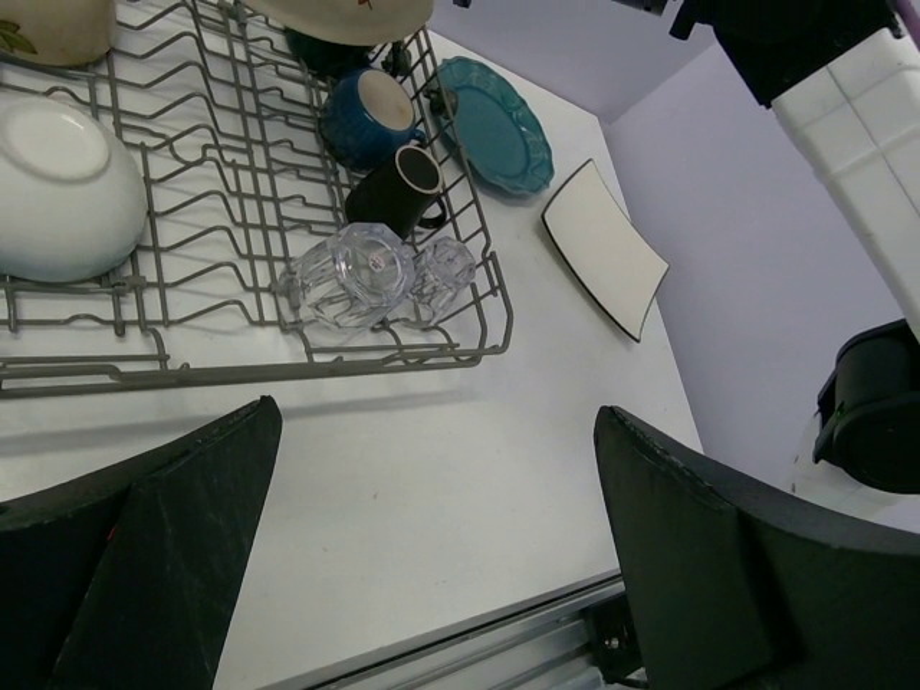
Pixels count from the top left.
Operator: Distance of the dark mug located at <397, 193> from the gripper fingertips?
A: 139.3 centimetres B: 57.8 centimetres C: 89.7 centimetres D: 37.2 centimetres
Robot: D
